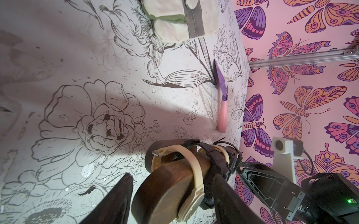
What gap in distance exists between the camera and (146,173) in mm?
192

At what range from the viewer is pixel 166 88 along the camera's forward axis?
0.212m

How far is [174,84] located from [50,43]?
0.162 metres

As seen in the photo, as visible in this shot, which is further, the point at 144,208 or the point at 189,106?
the point at 189,106

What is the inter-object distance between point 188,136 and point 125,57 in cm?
19.1

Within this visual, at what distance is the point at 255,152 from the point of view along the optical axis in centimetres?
69.9

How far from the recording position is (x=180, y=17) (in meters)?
0.208

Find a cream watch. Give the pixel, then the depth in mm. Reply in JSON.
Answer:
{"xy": [196, 170], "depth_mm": 104}

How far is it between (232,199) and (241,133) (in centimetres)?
79.3

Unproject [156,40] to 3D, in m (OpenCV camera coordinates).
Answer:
(-0.025, -0.097, 0.187)

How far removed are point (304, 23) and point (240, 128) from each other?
0.480m

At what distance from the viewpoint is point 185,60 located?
0.814 ft

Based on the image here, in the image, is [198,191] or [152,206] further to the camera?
[198,191]

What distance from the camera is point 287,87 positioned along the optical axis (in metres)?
0.670

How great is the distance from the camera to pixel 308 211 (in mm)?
266

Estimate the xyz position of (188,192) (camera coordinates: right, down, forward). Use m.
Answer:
(0.012, 0.064, 0.103)

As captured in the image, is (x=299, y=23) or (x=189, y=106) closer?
(x=189, y=106)

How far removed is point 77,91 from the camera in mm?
118
